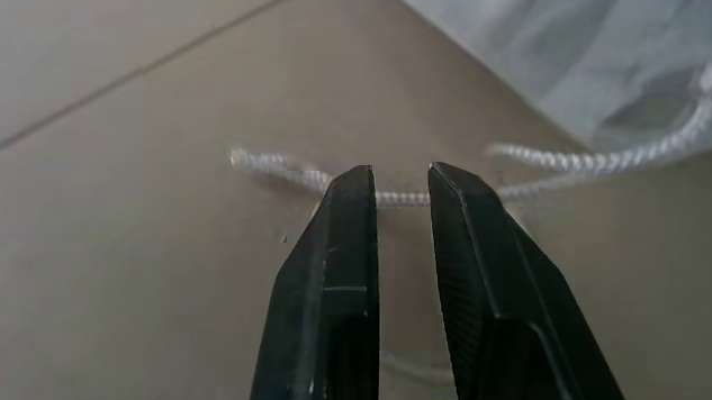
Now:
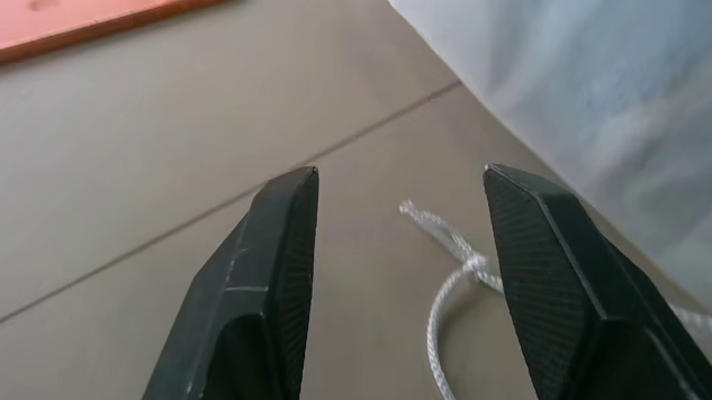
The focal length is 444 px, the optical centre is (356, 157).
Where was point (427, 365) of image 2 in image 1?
hidden
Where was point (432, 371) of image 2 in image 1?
hidden
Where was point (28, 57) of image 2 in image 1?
out of view
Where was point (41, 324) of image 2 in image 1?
out of view
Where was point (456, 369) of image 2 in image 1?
hidden
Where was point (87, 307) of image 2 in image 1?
out of view
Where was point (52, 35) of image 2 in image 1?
out of view
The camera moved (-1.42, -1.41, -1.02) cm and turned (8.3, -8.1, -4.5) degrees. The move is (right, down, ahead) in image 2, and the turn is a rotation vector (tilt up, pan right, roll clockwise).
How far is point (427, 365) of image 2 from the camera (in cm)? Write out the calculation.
In image 1: hidden, so can't triangulate
Depth by eye ≈ 12.9 cm
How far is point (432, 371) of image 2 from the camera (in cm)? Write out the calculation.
In image 1: hidden, so can't triangulate
Depth by eye ≈ 12.8 cm
